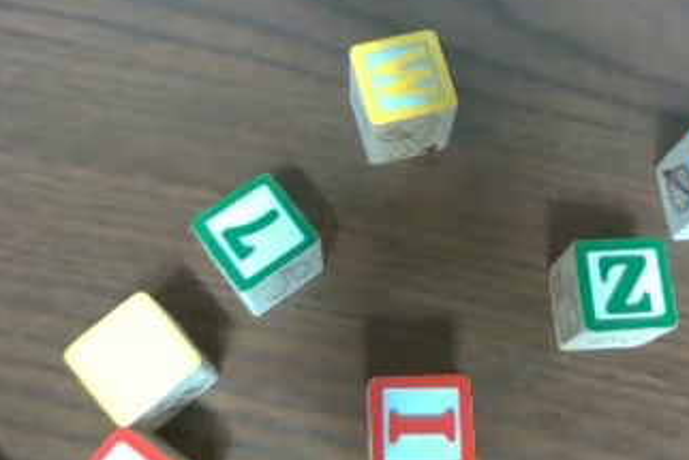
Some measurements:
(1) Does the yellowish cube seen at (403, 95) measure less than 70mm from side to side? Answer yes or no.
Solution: Yes.
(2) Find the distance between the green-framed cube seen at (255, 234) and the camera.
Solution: 216mm.
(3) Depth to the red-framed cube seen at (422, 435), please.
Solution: 203mm, roughly.
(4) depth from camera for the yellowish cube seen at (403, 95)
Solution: The depth is 228mm.
